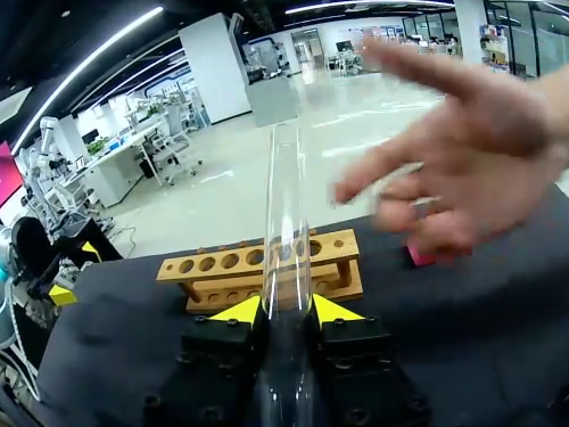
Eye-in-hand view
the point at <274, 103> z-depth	3.517 m
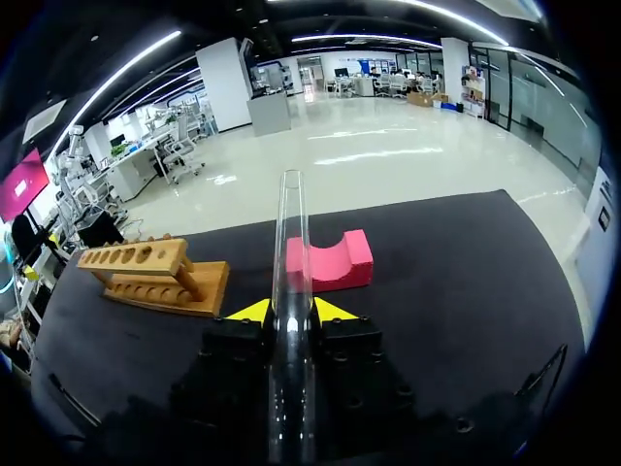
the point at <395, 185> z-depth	1.786 m
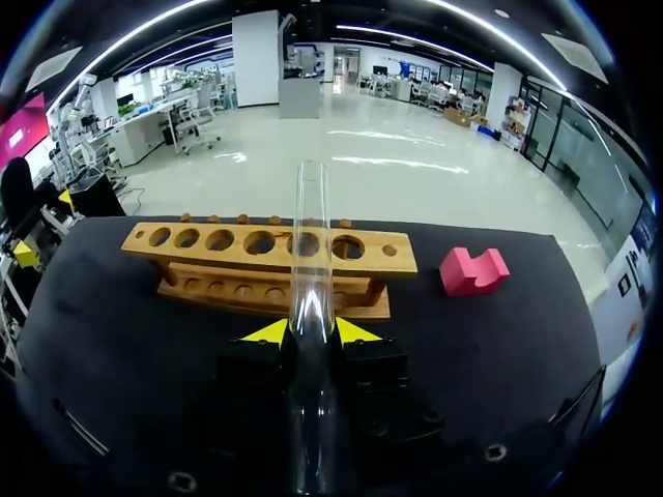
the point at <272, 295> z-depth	0.194 m
